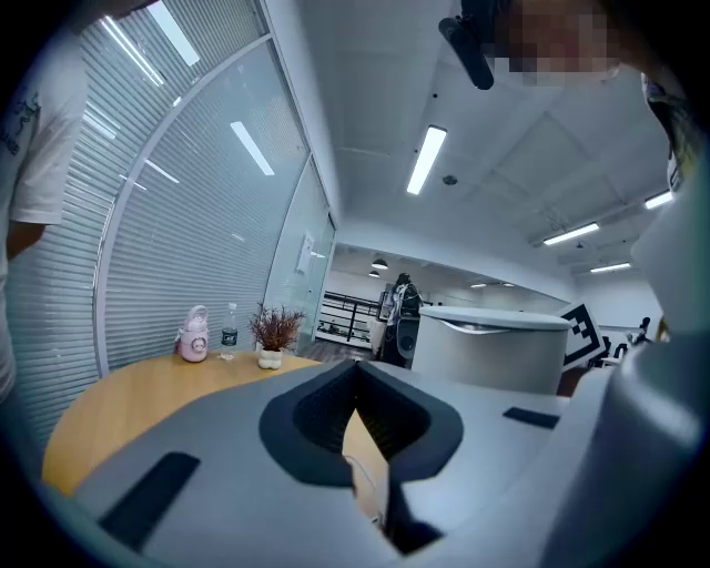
Operator: Estimate how far from the lens point x=343, y=216 is. (Unit: feet)
Robot: 11.7 feet
Operator: What's the depth of point x=279, y=195 in this frame? (Unit: feet)
Robot: 3.7 feet
Operator: Let me know the depth of point x=383, y=213. (Unit: feet)
Robot: 11.7 feet
Operator: Which has the larger distance to the camera, point x=401, y=144 or point x=292, y=326?
Robot: Point x=401, y=144
Operator: Does the gap between the lens and point x=479, y=274 exceed 5 feet?
Robot: Yes
Operator: Please tell me the depth of point x=301, y=202 as seen from the camera. (Unit: feet)
Robot: 5.0 feet
Operator: How far apart, point to point, are point x=292, y=326 and point x=479, y=274? (Unit: feet)
Robot: 14.0 feet
